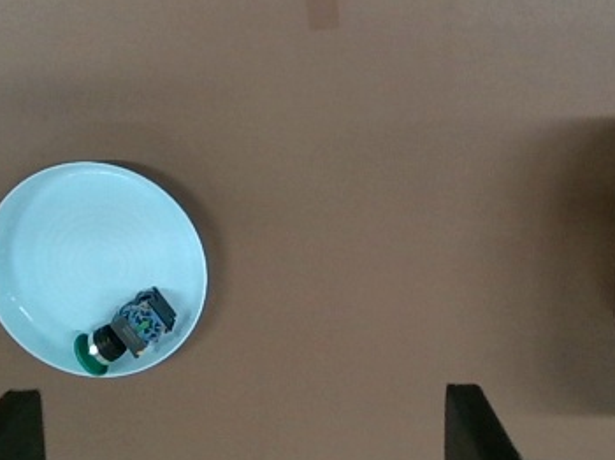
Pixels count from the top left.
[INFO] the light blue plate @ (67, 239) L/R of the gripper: left
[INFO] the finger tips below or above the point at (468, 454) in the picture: above
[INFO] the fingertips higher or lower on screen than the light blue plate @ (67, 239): lower
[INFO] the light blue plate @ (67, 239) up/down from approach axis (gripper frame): down by 5.4 cm
